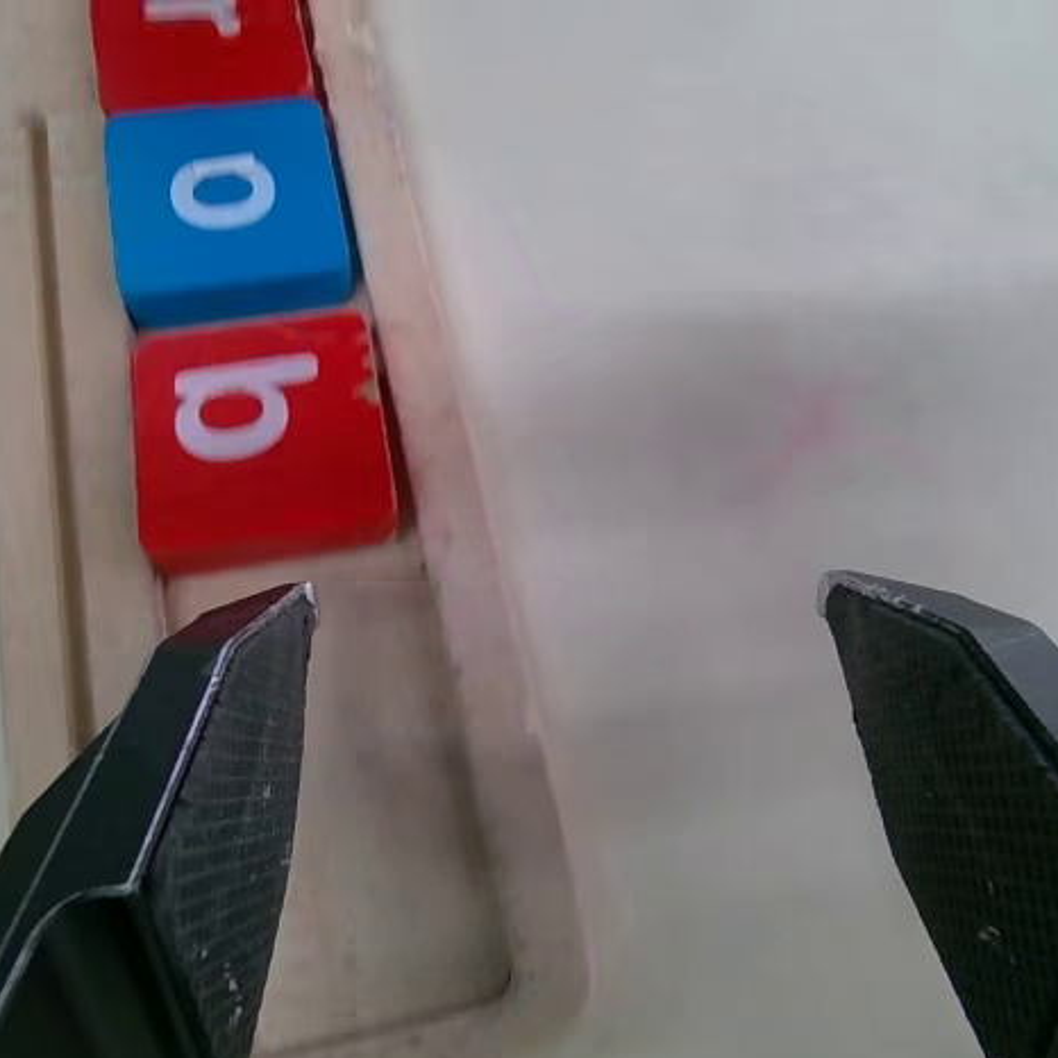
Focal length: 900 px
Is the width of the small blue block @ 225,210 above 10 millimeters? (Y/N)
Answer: Y
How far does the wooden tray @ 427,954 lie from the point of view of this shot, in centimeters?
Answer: 9.7 centimeters
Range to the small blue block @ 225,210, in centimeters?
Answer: 12.2 centimeters
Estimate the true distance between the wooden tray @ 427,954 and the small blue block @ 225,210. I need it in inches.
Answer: 3.9 inches
